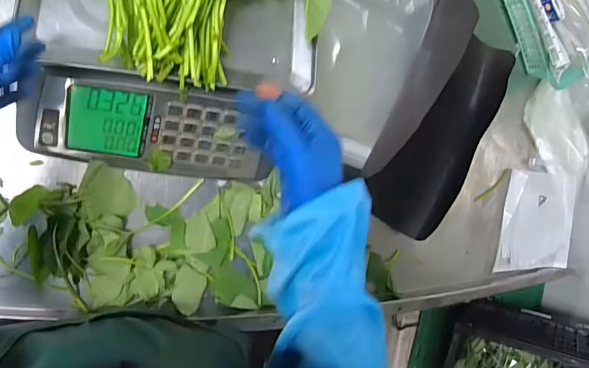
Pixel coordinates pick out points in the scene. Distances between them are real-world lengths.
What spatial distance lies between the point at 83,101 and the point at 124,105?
0.046m

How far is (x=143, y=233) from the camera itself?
52.7 centimetres

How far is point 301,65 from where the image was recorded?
48.0cm

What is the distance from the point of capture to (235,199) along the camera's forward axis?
0.567 m

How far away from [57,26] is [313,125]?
277 mm

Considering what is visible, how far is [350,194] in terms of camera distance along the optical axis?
0.361 m

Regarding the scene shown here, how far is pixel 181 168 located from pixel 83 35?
0.200 meters

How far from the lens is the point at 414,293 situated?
27.74 inches

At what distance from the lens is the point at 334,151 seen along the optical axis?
389 millimetres

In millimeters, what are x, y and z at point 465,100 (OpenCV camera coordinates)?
(305, -137, 715)

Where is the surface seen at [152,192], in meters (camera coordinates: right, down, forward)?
(-0.177, 0.011, 0.533)

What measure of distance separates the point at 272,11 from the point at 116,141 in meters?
0.238

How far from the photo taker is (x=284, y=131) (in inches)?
14.38

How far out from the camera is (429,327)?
94.9cm

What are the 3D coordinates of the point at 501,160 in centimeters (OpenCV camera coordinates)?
(41.3, -4.3, 79.2)

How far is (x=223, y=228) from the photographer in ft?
1.837
